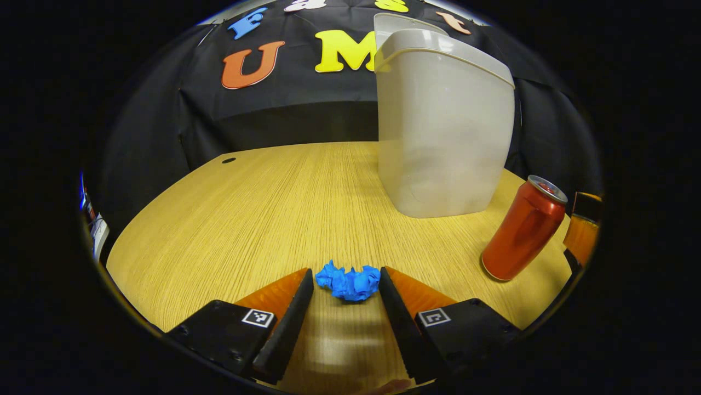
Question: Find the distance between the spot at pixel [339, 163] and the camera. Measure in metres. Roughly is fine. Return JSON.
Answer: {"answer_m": 0.39}

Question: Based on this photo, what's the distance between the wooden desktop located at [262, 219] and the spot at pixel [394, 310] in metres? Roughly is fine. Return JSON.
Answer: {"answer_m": 0.20}

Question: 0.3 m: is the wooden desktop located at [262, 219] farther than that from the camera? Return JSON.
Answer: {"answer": false}

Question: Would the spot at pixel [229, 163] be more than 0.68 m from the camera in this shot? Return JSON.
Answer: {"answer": false}

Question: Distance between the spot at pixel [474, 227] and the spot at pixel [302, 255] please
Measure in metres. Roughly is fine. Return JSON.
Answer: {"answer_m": 0.23}

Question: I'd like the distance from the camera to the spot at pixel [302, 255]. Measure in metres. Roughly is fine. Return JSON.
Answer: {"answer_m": 0.17}

